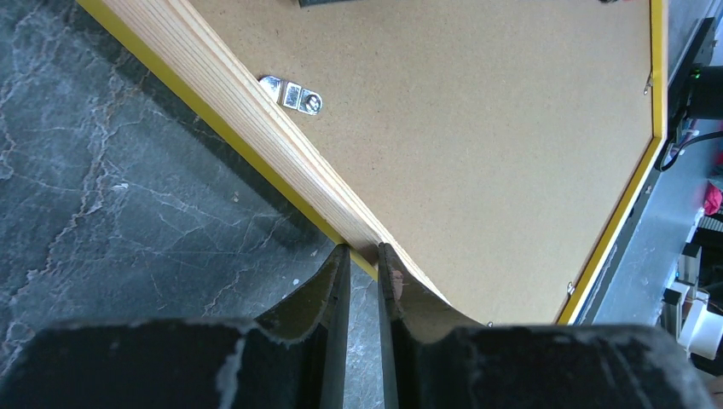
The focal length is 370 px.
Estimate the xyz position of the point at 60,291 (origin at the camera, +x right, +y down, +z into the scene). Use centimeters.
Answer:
(-8.4, 2.4, 10.1)

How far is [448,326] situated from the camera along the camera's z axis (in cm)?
7.0

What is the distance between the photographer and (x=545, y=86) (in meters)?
0.229

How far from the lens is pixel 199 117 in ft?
0.370

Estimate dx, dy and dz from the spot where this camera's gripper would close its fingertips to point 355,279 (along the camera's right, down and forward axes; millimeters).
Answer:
(-4, 16, 23)

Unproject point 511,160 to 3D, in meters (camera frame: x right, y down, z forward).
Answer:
(0.088, -0.028, 0.225)

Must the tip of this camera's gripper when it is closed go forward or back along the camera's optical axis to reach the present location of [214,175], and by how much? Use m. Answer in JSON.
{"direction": "back", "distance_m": 0.029}

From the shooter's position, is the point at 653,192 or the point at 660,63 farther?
the point at 653,192

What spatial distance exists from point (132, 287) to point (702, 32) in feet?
2.074

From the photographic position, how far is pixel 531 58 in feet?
0.695

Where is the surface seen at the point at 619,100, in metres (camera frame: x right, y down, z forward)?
(0.218, -0.091, 0.316)

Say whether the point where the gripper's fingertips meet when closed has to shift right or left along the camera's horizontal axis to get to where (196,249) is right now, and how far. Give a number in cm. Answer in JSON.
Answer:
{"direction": "left", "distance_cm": 5.5}

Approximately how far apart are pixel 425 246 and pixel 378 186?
0.166ft

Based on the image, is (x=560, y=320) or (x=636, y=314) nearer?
(x=560, y=320)

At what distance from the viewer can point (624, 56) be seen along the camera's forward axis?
0.989 ft

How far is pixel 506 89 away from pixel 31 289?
21.6 cm

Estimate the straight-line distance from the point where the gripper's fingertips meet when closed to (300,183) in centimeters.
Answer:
4.3

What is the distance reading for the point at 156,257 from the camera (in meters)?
0.114

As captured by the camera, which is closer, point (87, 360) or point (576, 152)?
point (87, 360)

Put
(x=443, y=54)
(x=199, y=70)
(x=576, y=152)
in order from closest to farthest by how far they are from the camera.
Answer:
(x=199, y=70), (x=443, y=54), (x=576, y=152)

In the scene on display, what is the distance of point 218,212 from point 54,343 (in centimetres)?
9.5

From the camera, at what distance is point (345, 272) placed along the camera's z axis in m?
0.118

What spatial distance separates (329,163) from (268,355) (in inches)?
4.18

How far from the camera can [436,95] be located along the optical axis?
0.169 metres

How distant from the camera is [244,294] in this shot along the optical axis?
0.137 meters

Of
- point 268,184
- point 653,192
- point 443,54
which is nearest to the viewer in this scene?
point 268,184
